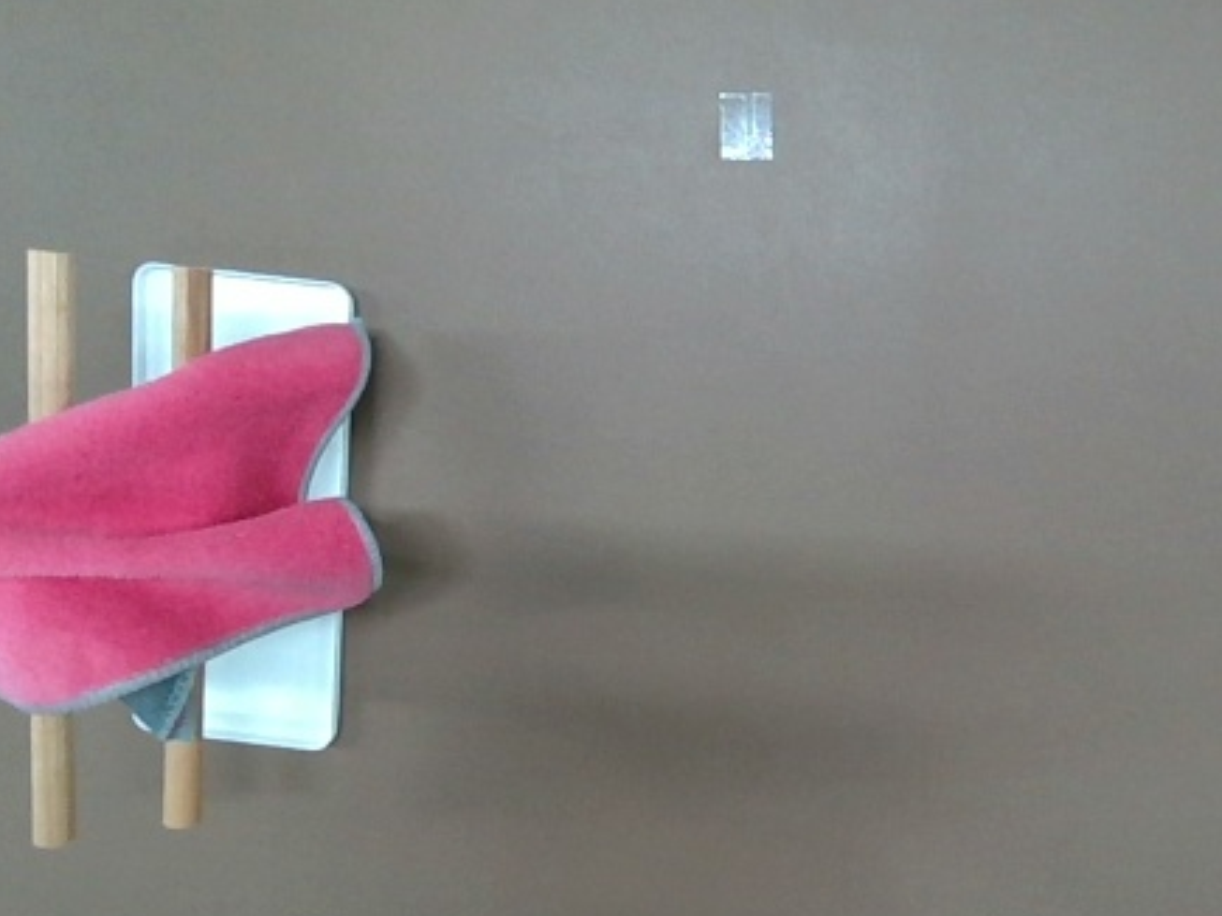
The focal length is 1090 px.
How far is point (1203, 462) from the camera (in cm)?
53.3
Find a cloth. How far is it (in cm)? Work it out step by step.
Location: (133, 532)
Opposite edges: (78, 404), (182, 671)
Span in pixels = √((182 − 78)² + (671 − 404)²) = 287 px
Actual span ≈ 10.8 cm
Depth = focal length × actual span / span in pixels = 1090 × 10.8 / 287 = 41.0 cm
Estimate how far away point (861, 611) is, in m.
0.551
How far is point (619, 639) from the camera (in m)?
0.557
